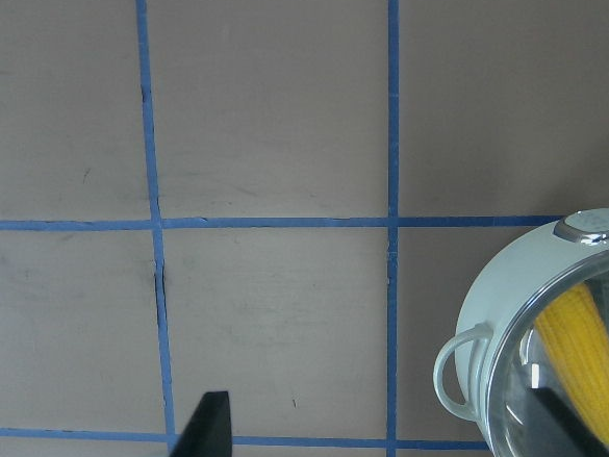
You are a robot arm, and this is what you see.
How far does the hand need to go straight ahead to be even with the lid located at x=586, y=340? (in centimeters) Answer in a sentence.
The along-axis distance from the fingertips to the lid located at x=586, y=340 works out to 22 cm.

Would the gripper have to move left or right to meet the corn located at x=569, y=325? Answer in a sentence.
Aligning the TCP with the corn requires a shift to the right.

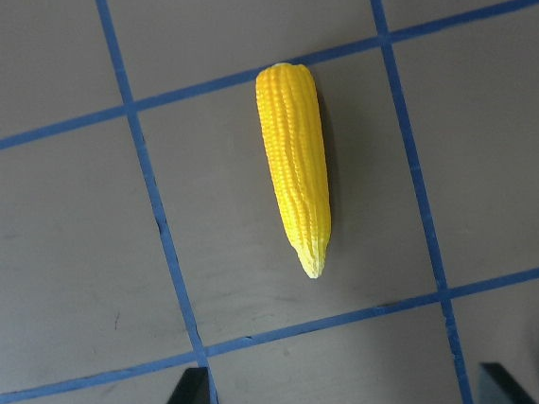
How far does the hand need to go straight ahead to be even with the corn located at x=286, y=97? (in centimeters) Answer in a sentence.
The along-axis distance from the fingertips to the corn works out to 21 cm.

Would the gripper have to move left or right to meet the corn? Answer in a sentence.
Aligning the TCP with the corn requires a shift to the left.

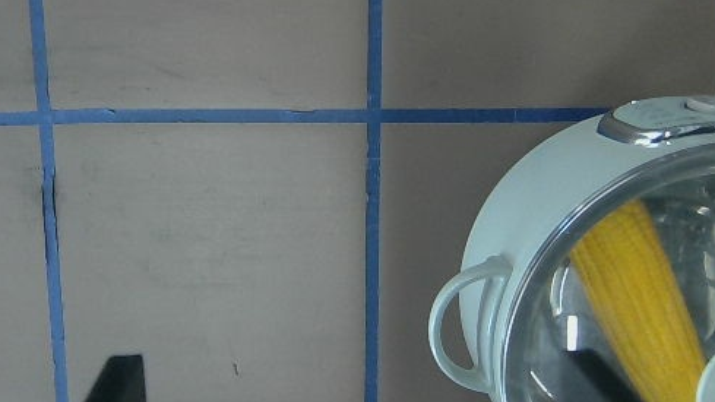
How far does the hand need to go straight ahead to be even with the corn? (in centimeters) Answer in a sentence.
The along-axis distance from the fingertips to the corn works out to 22 cm.

Would the gripper have to move left or right to meet the corn? Answer in a sentence.
Aligning the TCP with the corn requires a shift to the right.

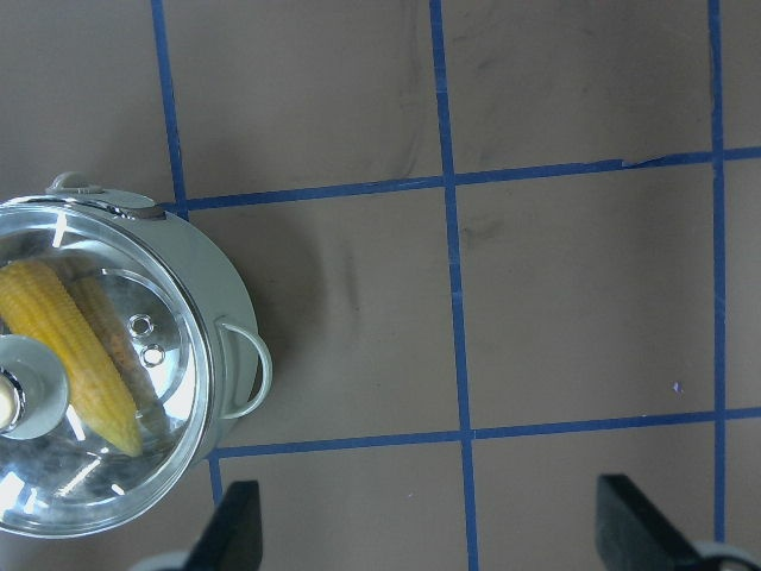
How far does the hand need to go straight ahead to be even with the lid? (in centimeters) Answer in a sentence.
The along-axis distance from the fingertips to the lid works out to 27 cm.

Would the gripper have to move left or right to meet the lid? Answer in a sentence.
Aligning the TCP with the lid requires a shift to the left.

